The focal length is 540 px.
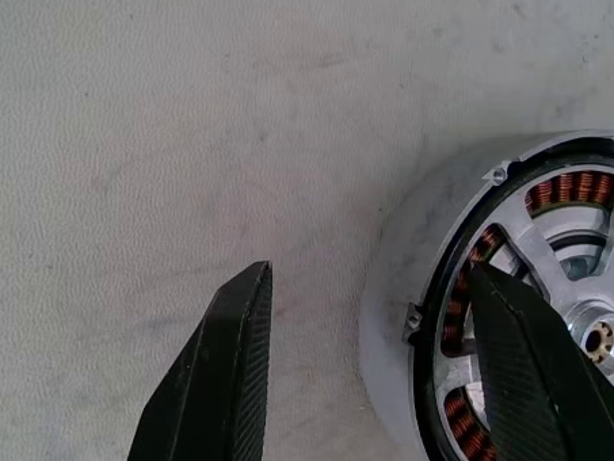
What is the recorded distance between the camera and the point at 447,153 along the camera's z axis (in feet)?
0.44

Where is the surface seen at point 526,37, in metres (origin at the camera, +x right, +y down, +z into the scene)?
(0.059, -0.052, 0.141)

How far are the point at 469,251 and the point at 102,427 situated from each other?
0.269 feet

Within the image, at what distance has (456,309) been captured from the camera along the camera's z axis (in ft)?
0.34

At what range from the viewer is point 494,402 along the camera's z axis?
8.8cm

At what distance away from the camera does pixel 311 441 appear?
5.02 inches

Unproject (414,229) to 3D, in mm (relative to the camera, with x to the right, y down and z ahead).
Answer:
(23, 0, 114)

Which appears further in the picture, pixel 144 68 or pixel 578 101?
pixel 578 101

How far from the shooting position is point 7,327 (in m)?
0.10

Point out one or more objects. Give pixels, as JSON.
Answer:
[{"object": "dark round motor housing", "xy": [569, 317]}]

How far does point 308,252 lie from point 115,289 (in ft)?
0.14

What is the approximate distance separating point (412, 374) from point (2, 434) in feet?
0.26

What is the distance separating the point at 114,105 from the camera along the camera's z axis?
0.11m

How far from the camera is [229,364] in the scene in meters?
0.07

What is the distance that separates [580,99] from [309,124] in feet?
0.27

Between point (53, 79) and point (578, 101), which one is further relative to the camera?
point (578, 101)

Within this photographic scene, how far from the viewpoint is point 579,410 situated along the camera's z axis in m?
0.07

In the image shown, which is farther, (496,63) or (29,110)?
(496,63)
